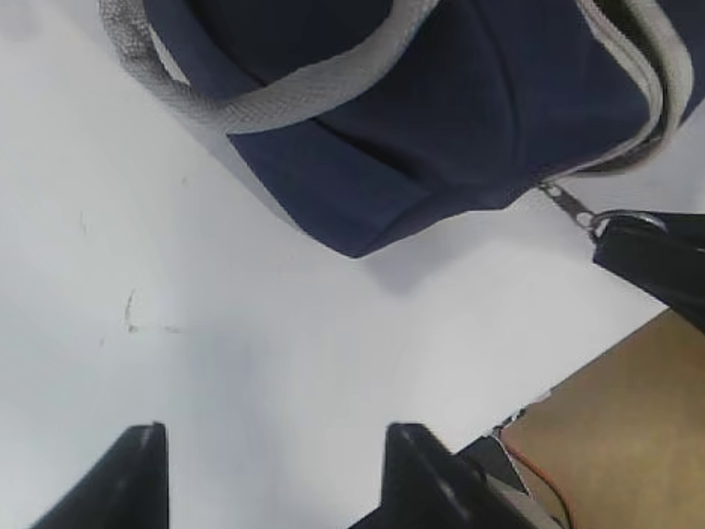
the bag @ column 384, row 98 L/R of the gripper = right
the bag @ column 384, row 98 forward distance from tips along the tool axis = 0.127 meters
